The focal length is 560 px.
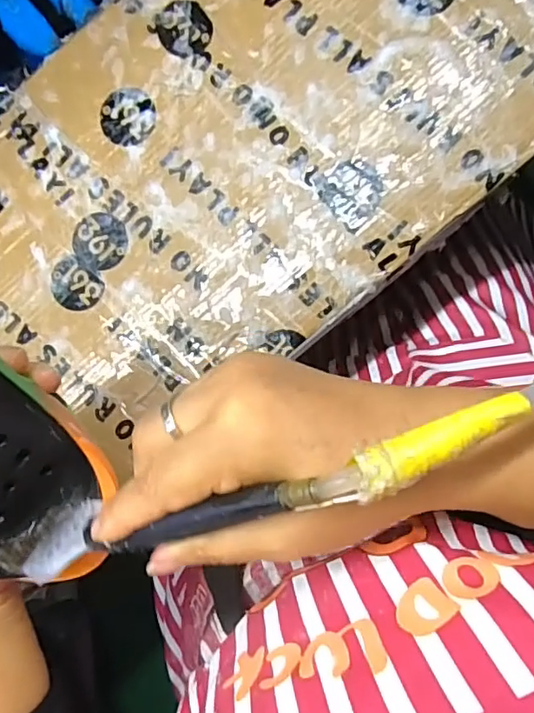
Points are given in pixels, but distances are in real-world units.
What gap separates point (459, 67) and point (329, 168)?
0.089 meters

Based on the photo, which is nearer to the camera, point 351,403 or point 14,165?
point 351,403

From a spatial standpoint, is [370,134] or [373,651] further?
[370,134]

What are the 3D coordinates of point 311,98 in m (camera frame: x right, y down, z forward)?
(0.025, -0.148, 0.344)

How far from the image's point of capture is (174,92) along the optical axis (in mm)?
349

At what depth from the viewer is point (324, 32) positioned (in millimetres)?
346

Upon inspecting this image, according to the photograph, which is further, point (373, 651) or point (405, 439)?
point (373, 651)

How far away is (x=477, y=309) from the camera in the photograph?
0.451 meters

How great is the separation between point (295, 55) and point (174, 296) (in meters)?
0.156

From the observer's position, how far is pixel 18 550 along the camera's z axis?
24.0 centimetres

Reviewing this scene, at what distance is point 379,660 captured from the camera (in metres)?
0.171

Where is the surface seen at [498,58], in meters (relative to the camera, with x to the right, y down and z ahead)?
(0.128, -0.164, 0.339)

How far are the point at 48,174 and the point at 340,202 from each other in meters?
0.179

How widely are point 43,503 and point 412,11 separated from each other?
0.334 m

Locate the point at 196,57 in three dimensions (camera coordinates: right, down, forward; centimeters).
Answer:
(-4.2, -17.5, 34.9)

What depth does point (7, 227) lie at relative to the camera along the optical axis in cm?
35.1

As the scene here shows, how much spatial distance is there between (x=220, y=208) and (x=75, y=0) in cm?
18.8

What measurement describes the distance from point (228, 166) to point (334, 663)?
0.273 meters

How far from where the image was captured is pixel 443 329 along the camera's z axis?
0.458m

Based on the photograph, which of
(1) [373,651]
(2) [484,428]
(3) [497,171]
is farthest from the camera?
(3) [497,171]

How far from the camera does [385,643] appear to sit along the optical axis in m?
0.176

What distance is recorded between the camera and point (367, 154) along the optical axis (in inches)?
13.32

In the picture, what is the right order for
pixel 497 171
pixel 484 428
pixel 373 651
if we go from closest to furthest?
pixel 484 428
pixel 373 651
pixel 497 171
